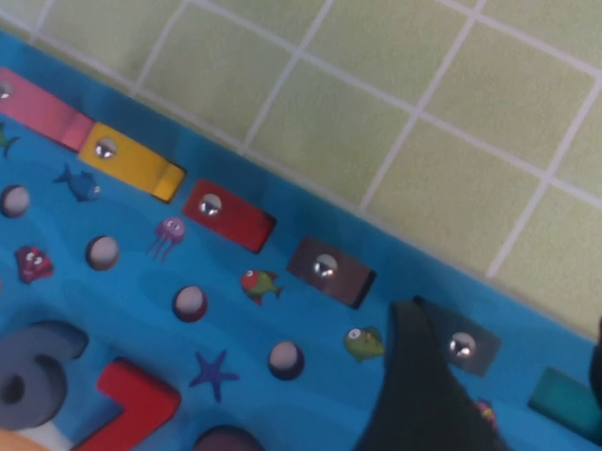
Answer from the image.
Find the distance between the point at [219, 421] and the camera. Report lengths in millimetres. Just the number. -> 195
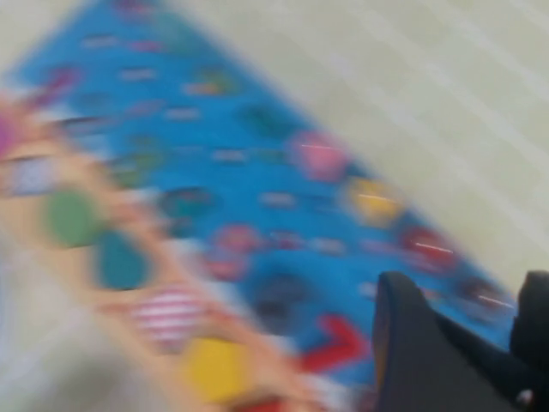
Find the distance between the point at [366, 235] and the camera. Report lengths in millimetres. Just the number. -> 313
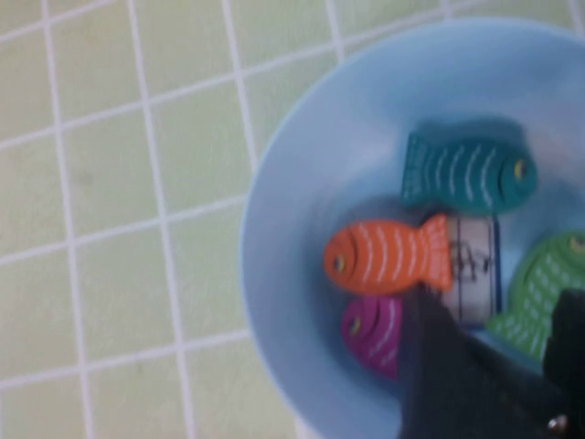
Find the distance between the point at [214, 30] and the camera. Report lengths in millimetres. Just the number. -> 240
